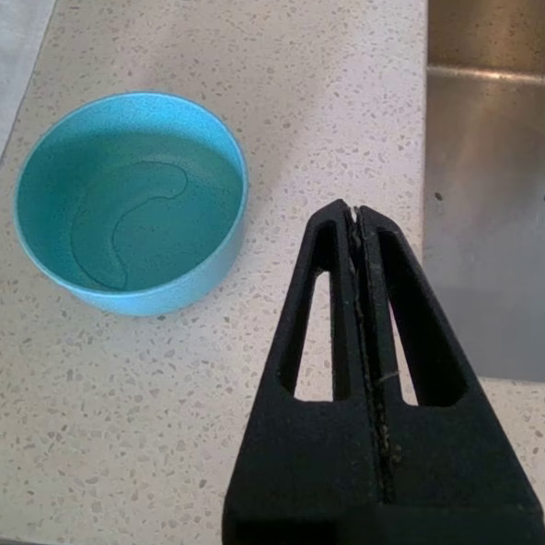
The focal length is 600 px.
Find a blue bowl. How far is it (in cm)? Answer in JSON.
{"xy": [133, 184], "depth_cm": 33.7}
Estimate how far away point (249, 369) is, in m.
0.306
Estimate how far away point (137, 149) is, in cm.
32.8
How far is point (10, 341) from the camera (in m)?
0.313
